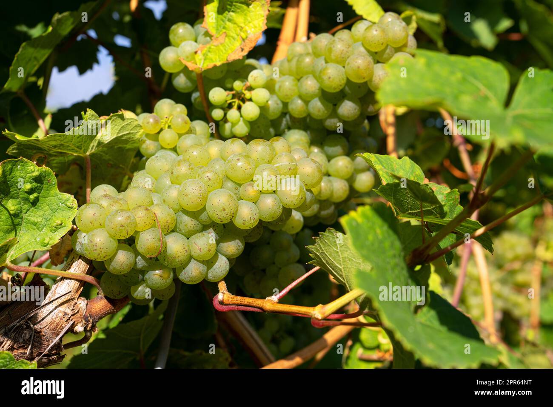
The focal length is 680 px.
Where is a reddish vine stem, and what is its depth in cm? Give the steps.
Pixel: (206, 103)
Opposite edges: (197, 73), (217, 139)
Size in the image = √((217 - 197)² + (139 - 73)²) = 69 px
Physical size ≈ 3.5 cm
Distance from the camera = focal length · physical size / size in the image = 680 · 3.5 / 69 = 34.5 cm
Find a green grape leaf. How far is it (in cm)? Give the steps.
Pixel: (403, 310)
Opposite edges: (344, 216), (464, 366)
Size in the image = √((464 - 344)² + (366 - 216)²) = 192 px
Physical size ≈ 6.8 cm
Distance from the camera = focal length · physical size / size in the image = 680 · 6.8 / 192 = 24.1 cm
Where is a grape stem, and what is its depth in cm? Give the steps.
Pixel: (54, 273)
Opposite edges: (5, 264), (99, 283)
Size in the image = √((99 - 5)² + (283 - 264)²) = 96 px
Physical size ≈ 3.9 cm
Distance from the camera = focal length · physical size / size in the image = 680 · 3.9 / 96 = 27.6 cm
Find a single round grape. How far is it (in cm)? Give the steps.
Pixel: (221, 206)
Opposite edges: (221, 189), (221, 223)
Size in the image = 223 - 189 = 34 px
Physical size ≈ 1.4 cm
Distance from the camera = focal length · physical size / size in the image = 680 · 1.4 / 34 = 28.0 cm
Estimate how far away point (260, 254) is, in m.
0.336
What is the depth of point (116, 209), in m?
0.277
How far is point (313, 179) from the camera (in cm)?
30.6
